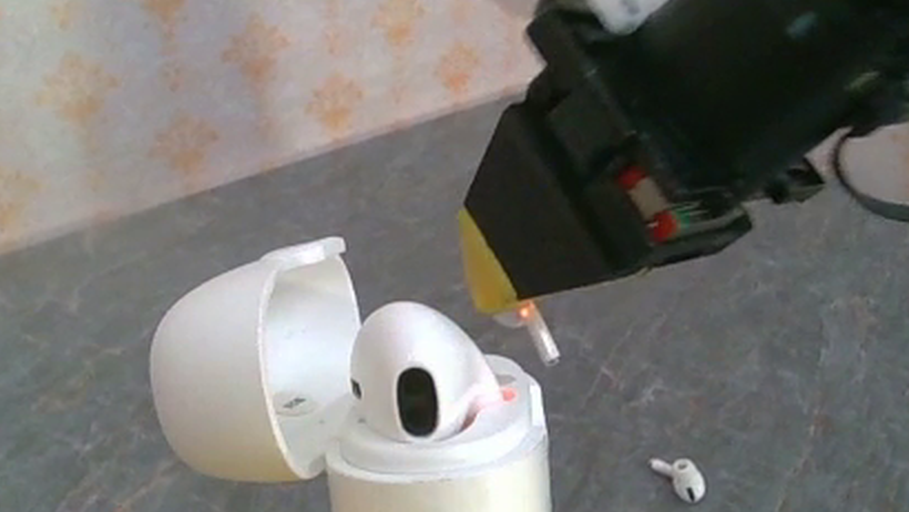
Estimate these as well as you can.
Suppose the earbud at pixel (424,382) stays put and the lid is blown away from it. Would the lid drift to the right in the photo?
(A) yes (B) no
(B) no
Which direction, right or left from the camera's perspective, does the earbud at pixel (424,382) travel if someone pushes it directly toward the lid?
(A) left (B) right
(A) left
